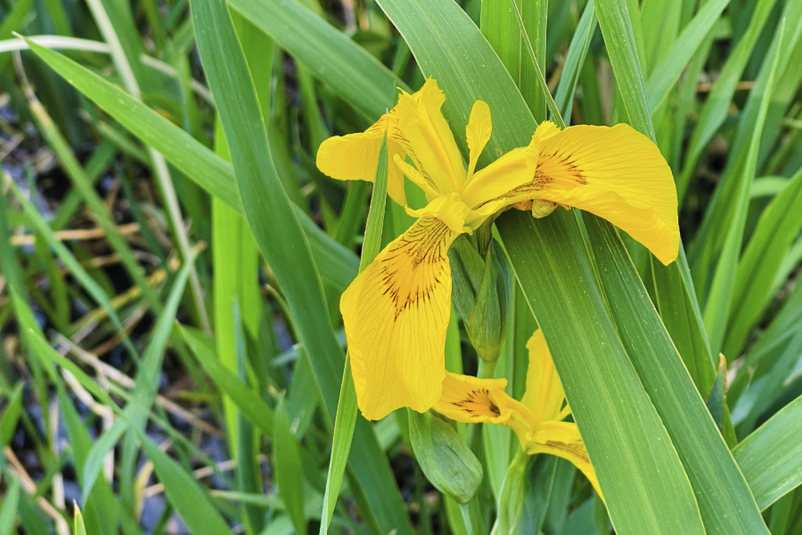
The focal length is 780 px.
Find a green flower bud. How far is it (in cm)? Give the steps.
Position in the image: (481, 294)
Edge pixels: (469, 240), (493, 361)
Apparent span = sqrt((493 - 469)^2 + (361 - 240)^2) = 123 px
Real span: about 3.3 cm
Distance = focal length * real span / apparent span = 780 * 3.3 / 123 = 20.9 cm
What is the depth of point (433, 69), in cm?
20.8
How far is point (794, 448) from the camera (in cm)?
19.9
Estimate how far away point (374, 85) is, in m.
0.261
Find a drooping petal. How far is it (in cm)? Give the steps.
Position in the image: (404, 315)
Edge pixels: (377, 418), (434, 201)
Apparent span = sqrt((434 - 377)^2 + (418 - 201)^2) = 224 px
Real span: about 5.4 cm
Distance = focal length * real span / apparent span = 780 * 5.4 / 224 = 18.8 cm
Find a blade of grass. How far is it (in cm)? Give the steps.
Position in the image: (192, 159)
Edge pixels: (34, 44), (355, 274)
Apparent span = sqrt((355 - 34)^2 + (274 - 44)^2) = 395 px
Real span: about 12.6 cm
Distance = focal length * real span / apparent span = 780 * 12.6 / 395 = 24.9 cm
